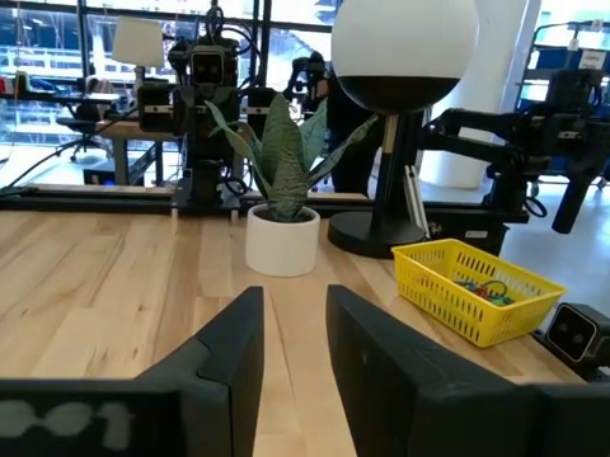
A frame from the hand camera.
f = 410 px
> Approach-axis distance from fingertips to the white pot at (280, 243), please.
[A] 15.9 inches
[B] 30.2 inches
[A] 15.9 inches
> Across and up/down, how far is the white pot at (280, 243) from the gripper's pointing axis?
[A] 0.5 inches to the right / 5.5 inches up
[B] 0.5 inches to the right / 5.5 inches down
[B] 0.5 inches to the right / 5.5 inches down
